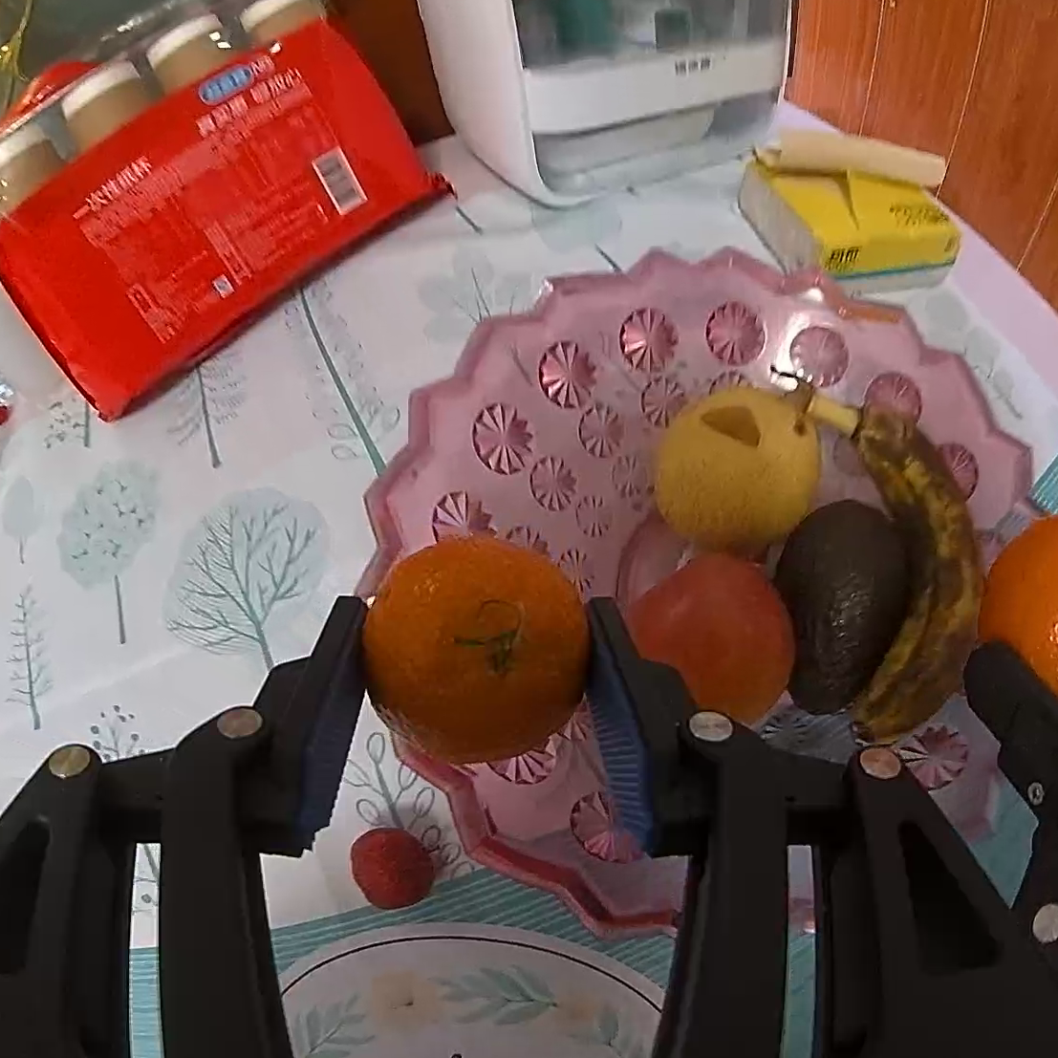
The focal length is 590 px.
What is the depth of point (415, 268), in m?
0.378
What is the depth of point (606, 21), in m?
0.276
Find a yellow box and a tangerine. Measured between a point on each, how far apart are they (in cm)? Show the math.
Yellow box: at (875, 233), depth ≈ 26.7 cm
Tangerine: at (477, 643), depth ≈ 9.4 cm
Gap in the image plane ≈ 29.4 cm
Depth gap = 26.7 - 9.4 = 17.3 cm
Straight-line distance = √(gap in the image plane² + depth gap²) = √(29.4² + 17.3²) = 34.1 cm
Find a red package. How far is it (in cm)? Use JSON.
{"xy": [248, 177], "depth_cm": 31.3}
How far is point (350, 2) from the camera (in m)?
0.358
